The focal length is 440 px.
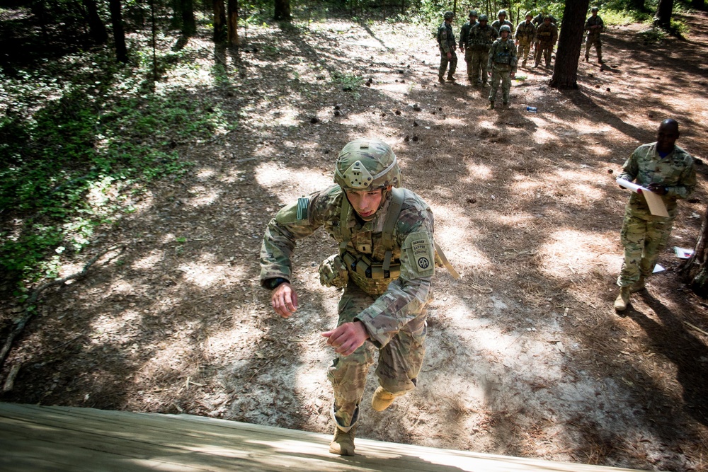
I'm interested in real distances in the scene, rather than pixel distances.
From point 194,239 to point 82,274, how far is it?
137 cm

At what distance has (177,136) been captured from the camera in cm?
853

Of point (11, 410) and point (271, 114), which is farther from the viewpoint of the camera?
point (271, 114)

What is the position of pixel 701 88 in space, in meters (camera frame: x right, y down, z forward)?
(9.47, -4.03, 12.09)

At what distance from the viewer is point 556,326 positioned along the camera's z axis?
4480mm

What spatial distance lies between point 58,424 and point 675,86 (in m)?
15.4

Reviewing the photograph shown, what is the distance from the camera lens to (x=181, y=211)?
6586mm

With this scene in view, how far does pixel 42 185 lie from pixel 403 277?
653 cm

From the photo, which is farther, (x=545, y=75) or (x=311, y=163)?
(x=545, y=75)

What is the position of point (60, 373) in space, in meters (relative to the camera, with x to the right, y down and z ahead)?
(-2.74, 1.29, 4.14)

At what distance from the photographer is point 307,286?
207 inches

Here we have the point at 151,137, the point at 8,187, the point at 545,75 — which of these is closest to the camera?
the point at 8,187

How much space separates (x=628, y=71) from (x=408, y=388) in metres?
15.1

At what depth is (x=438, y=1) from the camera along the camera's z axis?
22.1m

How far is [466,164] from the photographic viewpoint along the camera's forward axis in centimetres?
824

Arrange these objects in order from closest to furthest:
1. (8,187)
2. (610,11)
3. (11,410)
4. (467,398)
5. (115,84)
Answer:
(11,410), (467,398), (8,187), (115,84), (610,11)

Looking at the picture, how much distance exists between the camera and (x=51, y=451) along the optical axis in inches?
55.1

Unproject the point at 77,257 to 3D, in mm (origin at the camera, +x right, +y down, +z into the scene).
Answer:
(-3483, 276, 5594)

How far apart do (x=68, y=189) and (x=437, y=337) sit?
5859 mm

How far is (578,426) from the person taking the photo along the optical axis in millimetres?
3484

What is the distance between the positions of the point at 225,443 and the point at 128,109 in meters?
8.65

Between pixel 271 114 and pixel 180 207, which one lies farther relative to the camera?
pixel 271 114

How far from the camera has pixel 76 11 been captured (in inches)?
471
